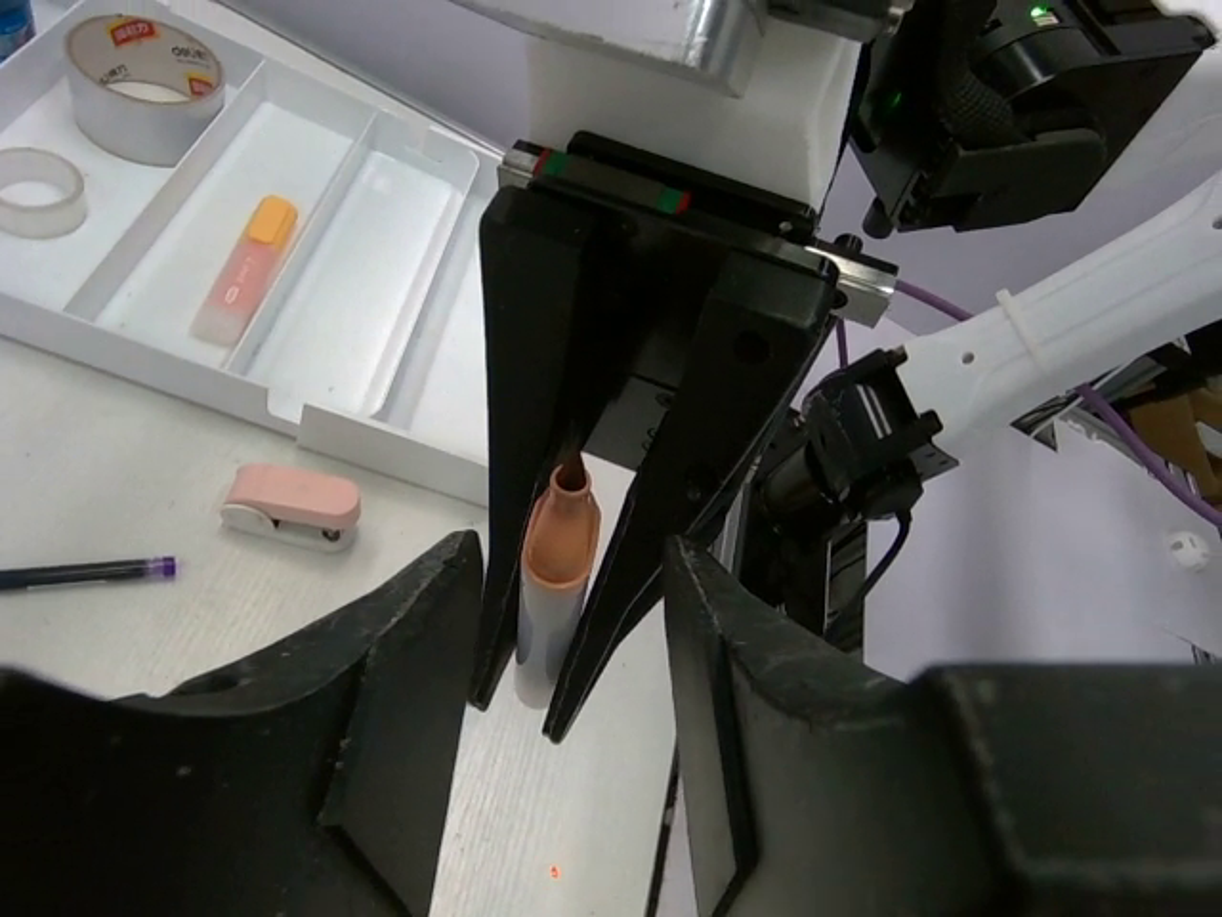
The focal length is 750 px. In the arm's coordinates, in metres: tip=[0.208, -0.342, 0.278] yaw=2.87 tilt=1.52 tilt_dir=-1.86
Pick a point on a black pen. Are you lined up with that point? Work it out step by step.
Black pen: pixel (155, 568)
Where the gripper would land, going straight down: (511, 619)
Error right in the image ≈ -0.114 m
Error up in the image ≈ 0.091 m
Image right, in the arm's axes = (cos(yaw), sin(yaw)) = (cos(2.87), sin(2.87)) = (-0.963, 0.268)
Image up, in the arm's axes = (-sin(yaw), cos(yaw)) = (-0.268, -0.963)
Move = error right × image right + error up × image up = -0.114 × (-0.963, 0.268) + 0.091 × (-0.268, -0.963) = (0.085, -0.118) m
Goal = tip + move = (0.208, -0.342) + (0.085, -0.118) = (0.293, -0.460) m
Distance to move = √(0.085² + (-0.118)²) = 0.145 m
Lined up (within 0.02 m)? 0.145 ≥ 0.02, so no
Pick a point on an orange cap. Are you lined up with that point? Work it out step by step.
Orange cap: pixel (273, 220)
Where the gripper would land, going straight down: (511, 619)
Error right in the image ≈ -0.121 m
Error up in the image ≈ 0.323 m
Image right, in the arm's axes = (cos(yaw), sin(yaw)) = (cos(2.87), sin(2.87)) = (-0.963, 0.268)
Image up, in the arm's axes = (-sin(yaw), cos(yaw)) = (-0.268, -0.963)
Move = error right × image right + error up × image up = -0.121 × (-0.963, 0.268) + 0.323 × (-0.268, -0.963) = (0.030, -0.343) m
Goal = tip + move = (0.208, -0.342) + (0.030, -0.343) = (0.238, -0.685) m
Distance to move = √(0.030² + (-0.343)²) = 0.344 m
Lined up (within 0.02 m)? 0.344 ≥ 0.02, so no
